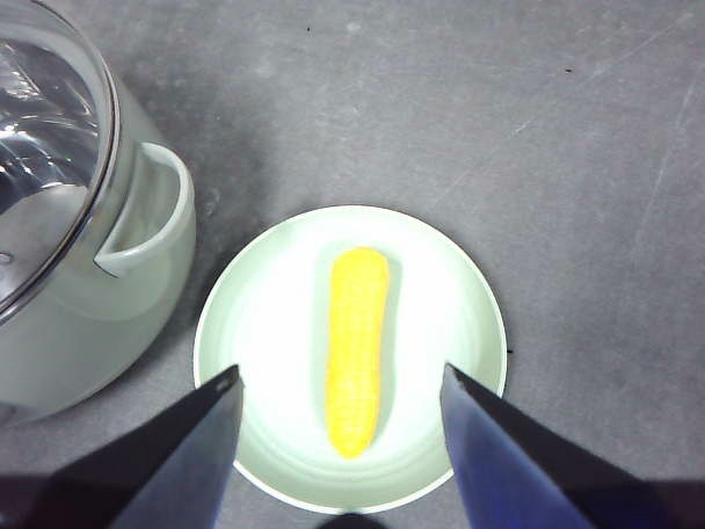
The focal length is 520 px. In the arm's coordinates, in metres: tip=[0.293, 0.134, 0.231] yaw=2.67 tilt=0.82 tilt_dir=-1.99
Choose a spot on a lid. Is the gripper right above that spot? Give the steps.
Lid: at (36, 86)
Going straight down, the gripper lands at: (357, 467)
Offset right in the picture ≈ -0.209 m
Offset up in the picture ≈ 0.227 m
Picture right, in the arm's axes = (cos(yaw), sin(yaw)) = (cos(2.67), sin(2.67)) = (-0.891, 0.454)
Picture up, in the arm's axes = (-sin(yaw), cos(yaw)) = (-0.454, -0.891)
Move = offset right × picture right + offset up × picture up = -0.209 × (-0.891, 0.454) + 0.227 × (-0.454, -0.891) = (0.083, -0.297) m
Target = tip + move = (0.293, 0.134) + (0.083, -0.297) = (0.376, -0.163) m
Distance to move = √(0.083² + (-0.297)²) = 0.308 m
Lined up (within 0.02 m)? 0.308 ≥ 0.02, so no
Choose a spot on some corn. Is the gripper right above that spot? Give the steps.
Corn: at (361, 267)
Going straight down, the gripper lands at: (357, 467)
Offset right in the picture ≈ 0.003 m
Offset up in the picture ≈ 0.117 m
Picture right, in the arm's axes = (cos(yaw), sin(yaw)) = (cos(2.67), sin(2.67)) = (-0.891, 0.454)
Picture up, in the arm's axes = (-sin(yaw), cos(yaw)) = (-0.454, -0.891)
Move = offset right × picture right + offset up × picture up = 0.003 × (-0.891, 0.454) + 0.117 × (-0.454, -0.891) = (-0.056, -0.103) m
Target = tip + move = (0.293, 0.134) + (-0.056, -0.103) = (0.237, 0.031) m
Distance to move = √((-0.056)² + (-0.103)²) = 0.117 m
Lined up (within 0.02 m)? 0.117 ≥ 0.02, so no
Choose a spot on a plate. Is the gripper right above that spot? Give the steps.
Plate: at (266, 312)
Going straight down, the gripper lands at: (357, 467)
Offset right in the picture ≈ -0.064 m
Offset up in the picture ≈ 0.101 m
Picture right, in the arm's axes = (cos(yaw), sin(yaw)) = (cos(2.67), sin(2.67)) = (-0.891, 0.454)
Picture up, in the arm's axes = (-sin(yaw), cos(yaw)) = (-0.454, -0.891)
Move = offset right × picture right + offset up × picture up = -0.064 × (-0.891, 0.454) + 0.101 × (-0.454, -0.891) = (0.011, -0.119) m
Target = tip + move = (0.293, 0.134) + (0.011, -0.119) = (0.304, 0.015) m
Distance to move = √(0.011² + (-0.119)²) = 0.120 m
Lined up (within 0.02 m)? 0.120 ≥ 0.02, so no
